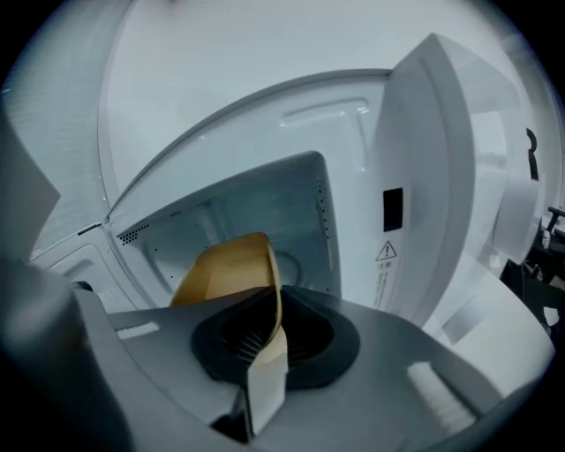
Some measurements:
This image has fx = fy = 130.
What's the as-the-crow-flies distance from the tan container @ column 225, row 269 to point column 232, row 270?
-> 12 mm
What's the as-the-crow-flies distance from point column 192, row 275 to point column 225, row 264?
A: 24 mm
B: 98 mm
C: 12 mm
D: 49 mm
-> D
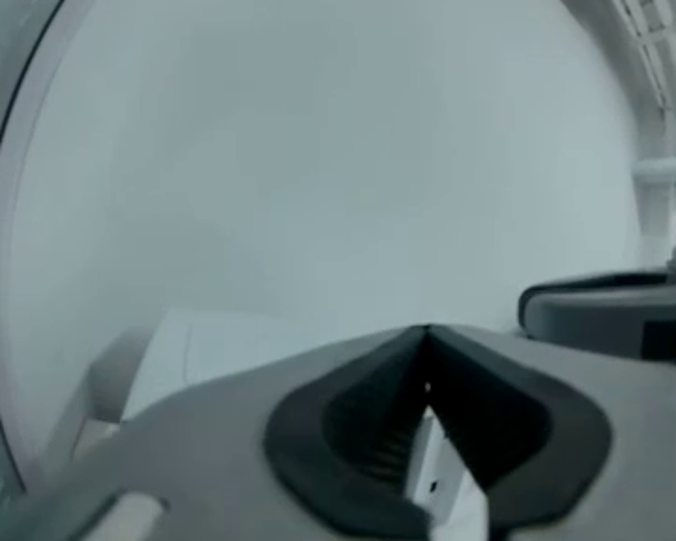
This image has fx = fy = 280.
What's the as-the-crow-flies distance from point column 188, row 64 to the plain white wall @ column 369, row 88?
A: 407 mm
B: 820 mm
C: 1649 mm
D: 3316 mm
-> A
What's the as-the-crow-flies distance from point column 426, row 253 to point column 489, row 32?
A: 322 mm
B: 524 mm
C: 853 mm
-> C
